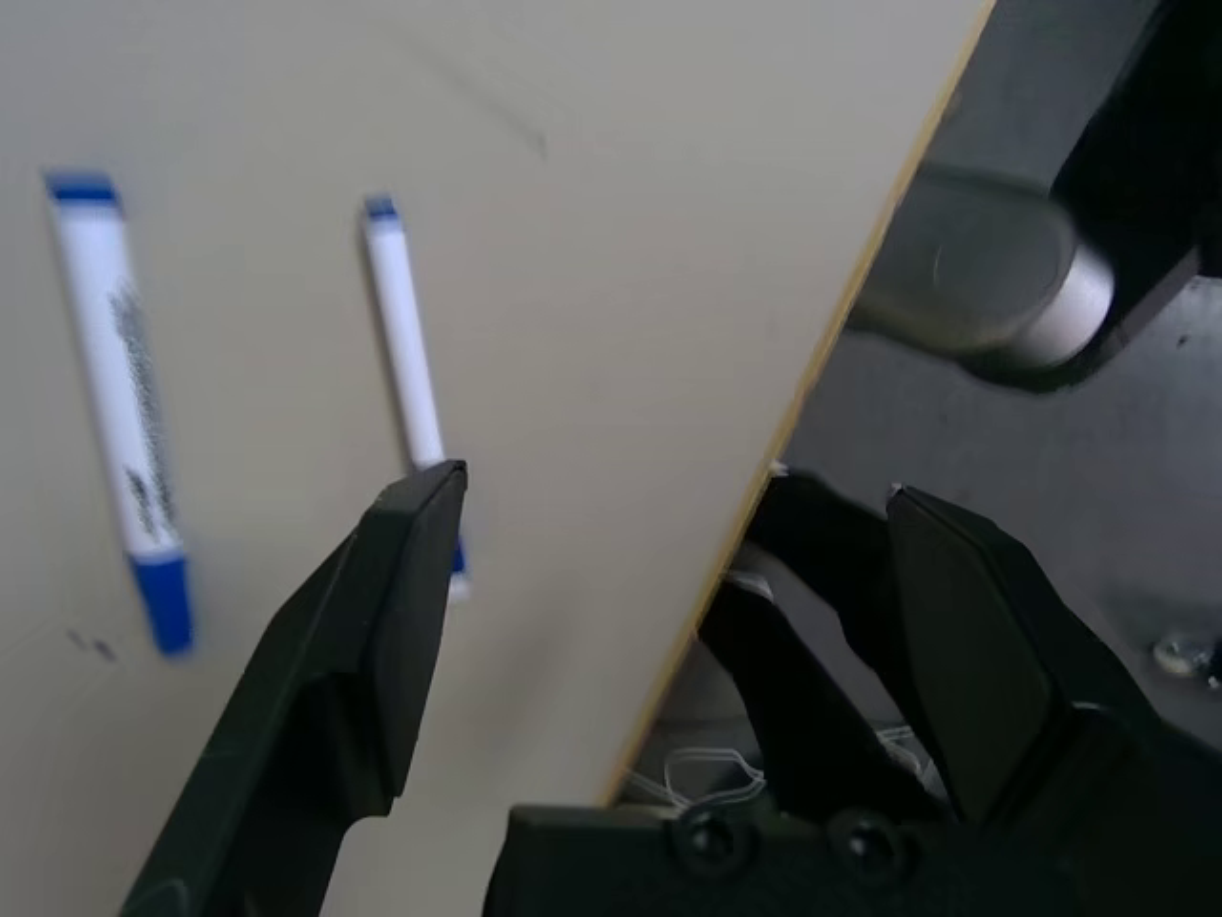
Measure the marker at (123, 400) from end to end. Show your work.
Physical size ≈ 13.4 cm
Opposite edges: (79, 173), (173, 653)
Size in the image = sqrt((173 - 79)^2 + (653 - 173)^2) = 489 px
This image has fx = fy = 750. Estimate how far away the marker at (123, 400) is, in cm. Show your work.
Depth = focal length * physical size / size in the image = 750 * 13.4 / 489 = 20.6 cm
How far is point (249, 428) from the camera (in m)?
0.217
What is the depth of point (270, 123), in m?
0.197
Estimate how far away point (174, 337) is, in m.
0.207
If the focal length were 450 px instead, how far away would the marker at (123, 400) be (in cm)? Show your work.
Depth = focal length * physical size / size in the image = 450 * 13.4 / 489 = 12.3 cm
